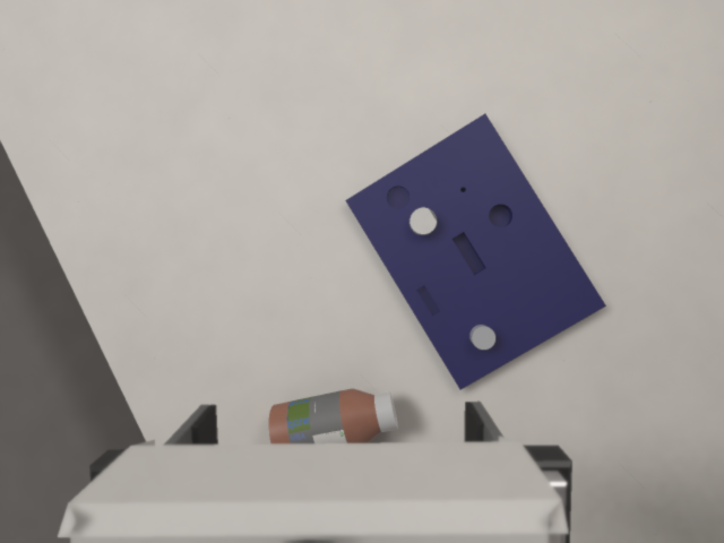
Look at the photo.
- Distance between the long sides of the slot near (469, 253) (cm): 1.1
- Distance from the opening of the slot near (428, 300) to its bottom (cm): 0.3
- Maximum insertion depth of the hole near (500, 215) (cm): 1.0
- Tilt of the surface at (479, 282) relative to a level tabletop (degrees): 0
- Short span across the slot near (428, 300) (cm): 0.8
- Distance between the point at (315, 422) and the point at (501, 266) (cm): 19.5
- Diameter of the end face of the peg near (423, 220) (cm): 2.1
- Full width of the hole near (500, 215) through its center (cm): 1.9
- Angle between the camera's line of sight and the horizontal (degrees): 85
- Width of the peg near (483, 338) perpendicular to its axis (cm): 1.9
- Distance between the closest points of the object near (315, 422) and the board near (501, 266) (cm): 5.0
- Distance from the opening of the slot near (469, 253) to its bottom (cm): 0.8
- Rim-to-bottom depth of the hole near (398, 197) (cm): 0.4
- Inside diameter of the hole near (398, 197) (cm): 1.9
